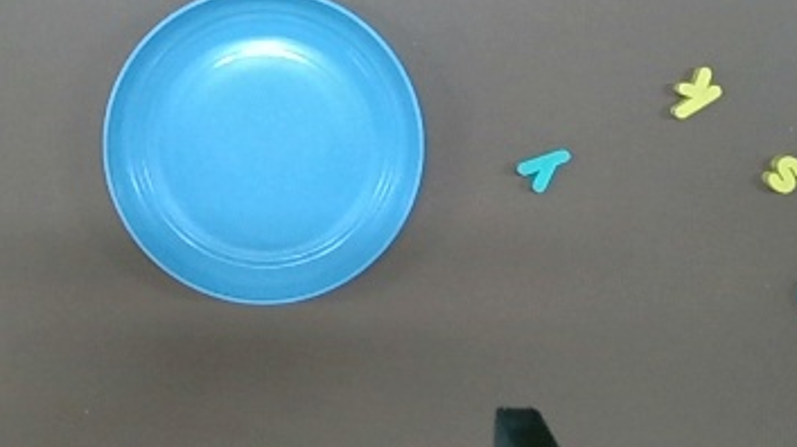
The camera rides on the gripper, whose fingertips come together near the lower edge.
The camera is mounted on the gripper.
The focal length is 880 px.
(1) Can you tell me the distance from the gripper's fingers to the blue plate @ [265, 152] (millimetres)? Just the number.
Solution: 395
